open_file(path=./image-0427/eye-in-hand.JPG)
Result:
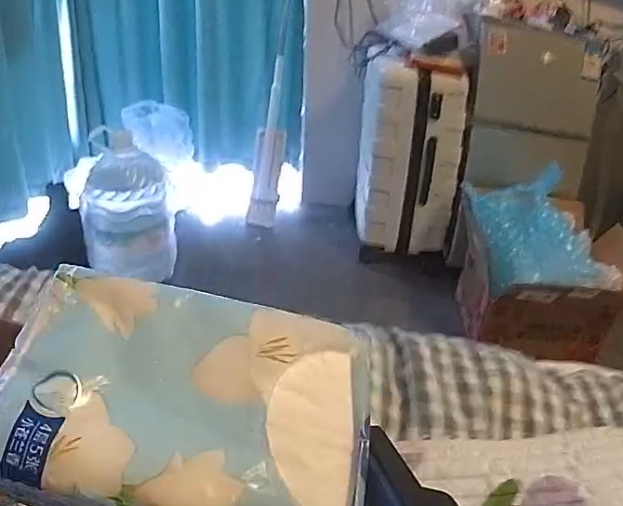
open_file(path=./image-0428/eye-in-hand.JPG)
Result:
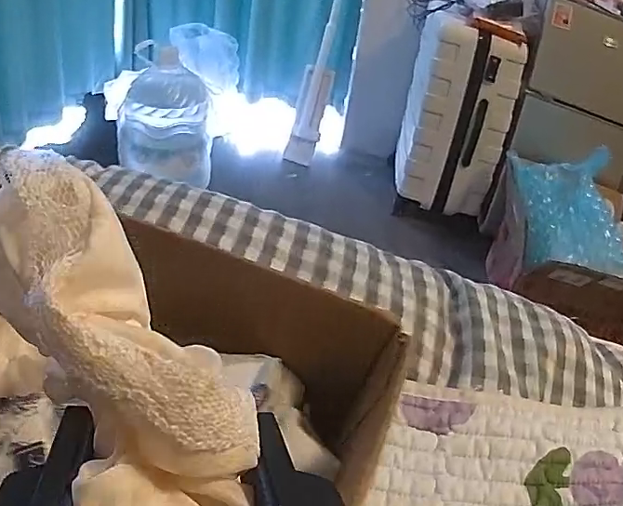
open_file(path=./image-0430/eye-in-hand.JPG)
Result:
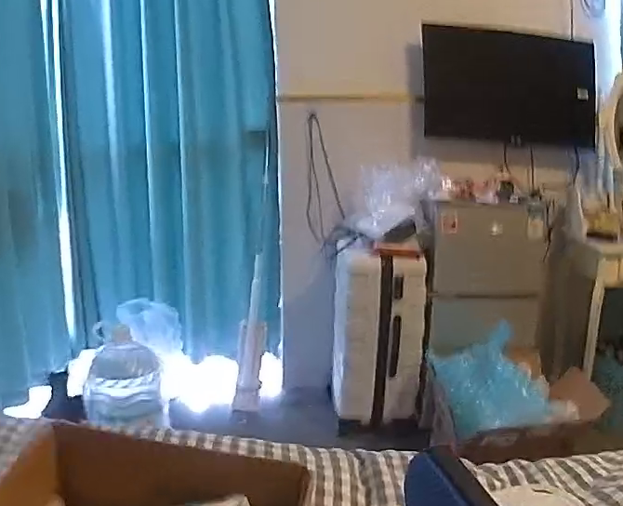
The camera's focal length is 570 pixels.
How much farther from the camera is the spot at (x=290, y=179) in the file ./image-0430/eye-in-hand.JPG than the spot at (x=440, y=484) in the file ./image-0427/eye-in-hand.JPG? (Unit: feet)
5.8 feet

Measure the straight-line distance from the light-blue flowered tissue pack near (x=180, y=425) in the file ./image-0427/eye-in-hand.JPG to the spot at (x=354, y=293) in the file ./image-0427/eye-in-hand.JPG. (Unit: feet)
roughly 5.2 feet

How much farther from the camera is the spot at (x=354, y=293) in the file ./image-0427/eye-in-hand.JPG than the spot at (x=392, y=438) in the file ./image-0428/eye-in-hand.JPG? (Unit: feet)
4.5 feet

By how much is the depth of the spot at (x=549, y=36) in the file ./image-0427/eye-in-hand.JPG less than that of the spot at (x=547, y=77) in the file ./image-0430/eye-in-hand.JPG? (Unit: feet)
1.7 feet

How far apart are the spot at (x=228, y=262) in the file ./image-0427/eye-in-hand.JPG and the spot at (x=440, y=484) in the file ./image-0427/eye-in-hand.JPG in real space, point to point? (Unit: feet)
roughly 4.8 feet

